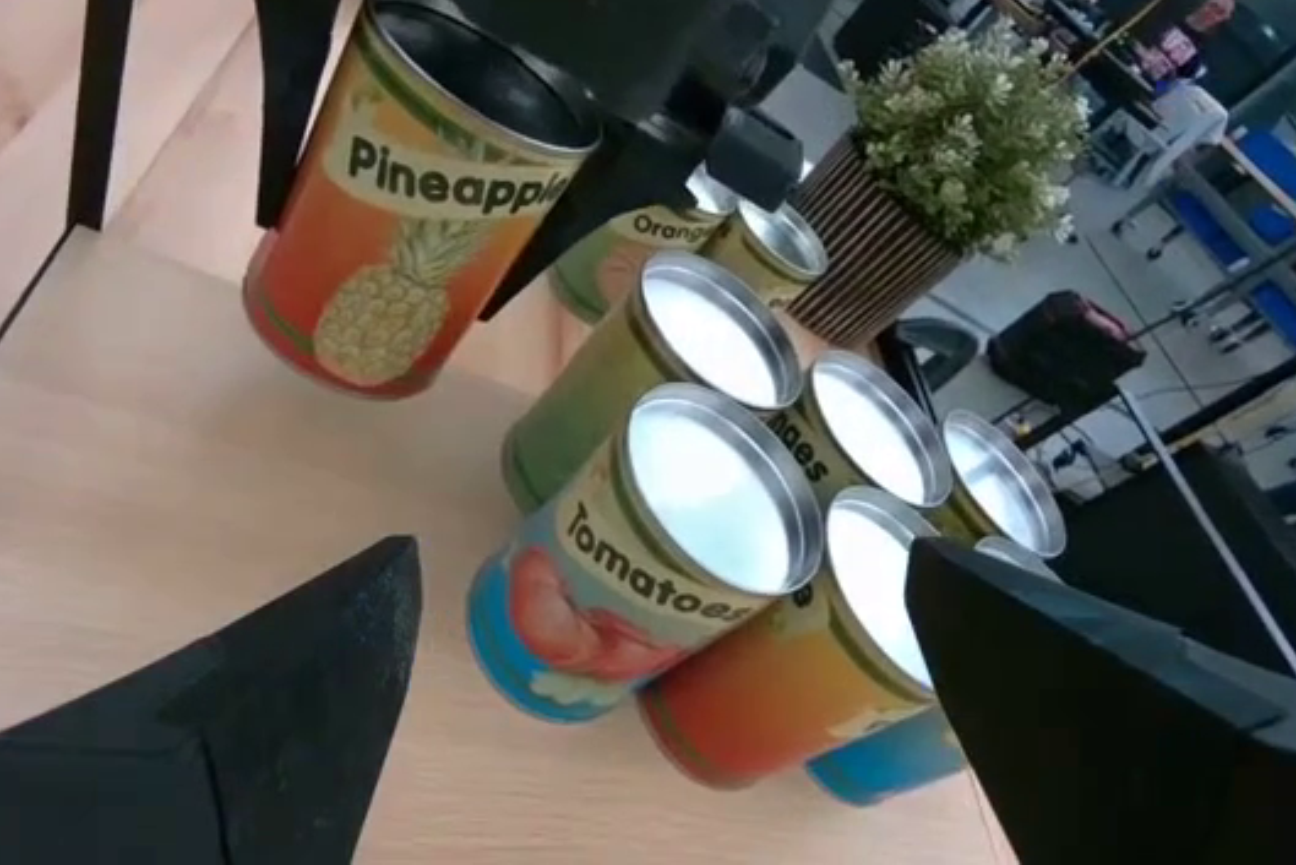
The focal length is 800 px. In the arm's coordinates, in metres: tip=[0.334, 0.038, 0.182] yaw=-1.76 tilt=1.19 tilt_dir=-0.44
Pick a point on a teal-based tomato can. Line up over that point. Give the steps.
Teal-based tomato can: pixel (645, 584)
Spot straight below the gripper: (331, 852)
Gap right in the image ≈ 0.048 m
Gap up in the image ≈ 0.055 m
Image right, in the arm's axes = (cos(yaw), sin(yaw)) = (cos(-1.76), sin(-1.76)) = (-0.188, -0.982)
Image up, in the arm's axes = (-sin(yaw), cos(yaw)) = (0.982, -0.188)
Move = gap right × image right + gap up × image up = 0.048 × (-0.188, -0.982) + 0.055 × (0.982, -0.188) = (0.045, -0.057) m
New position = tip + move = (0.334, 0.038) + (0.045, -0.057) = (0.379, -0.019) m
Distance to move = √(0.045² + (-0.057)²) = 0.073 m
Already lined up (within 0.02 m)? 0.073 ≥ 0.02, so no
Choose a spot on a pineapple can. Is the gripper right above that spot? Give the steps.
Pineapple can: pixel (420, 209)
Spot straight below the gripper: (331, 852)
Gap right in the image ≈ -0.039 m (as if seen from straight overhead; perspective puts the point's pixel right of the landing spot)
Gap up in the image ≈ 0.121 m
Image right, in the arm's axes = (cos(yaw), sin(yaw)) = (cos(-1.76), sin(-1.76)) = (-0.188, -0.982)
Image up, in the arm's axes = (-sin(yaw), cos(yaw)) = (0.982, -0.188)
Move = gap right × image right + gap up × image up = -0.039 × (-0.188, -0.982) + 0.121 × (0.982, -0.188) = (0.126, 0.016) m
New position = tip + move = (0.334, 0.038) + (0.126, 0.016) = (0.460, 0.054) m
Distance to move = √(0.126² + 0.016²) = 0.127 m
Lined up (within 0.02 m)? 0.127 ≥ 0.02, so no
